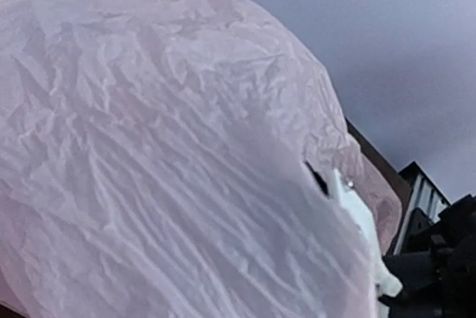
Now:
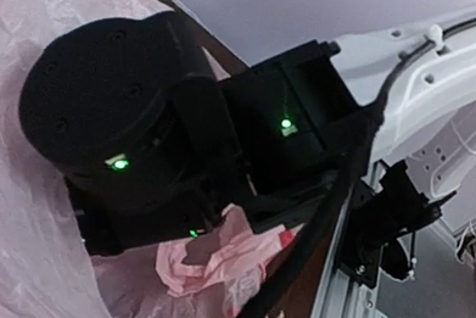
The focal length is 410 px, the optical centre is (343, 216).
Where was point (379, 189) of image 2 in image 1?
[436, 220]
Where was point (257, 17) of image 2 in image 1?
[327, 41]
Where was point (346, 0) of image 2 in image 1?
[415, 31]
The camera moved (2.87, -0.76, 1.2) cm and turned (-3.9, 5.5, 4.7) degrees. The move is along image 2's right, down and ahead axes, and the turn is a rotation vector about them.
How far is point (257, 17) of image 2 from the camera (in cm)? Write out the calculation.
Same point in image 1: (327, 41)
Lens distortion: too large to triangulate
Depth ≈ 63.9 cm
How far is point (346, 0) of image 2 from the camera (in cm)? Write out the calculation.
Same point in image 1: (415, 31)
Lens distortion: too large to triangulate
Depth ≈ 60.3 cm
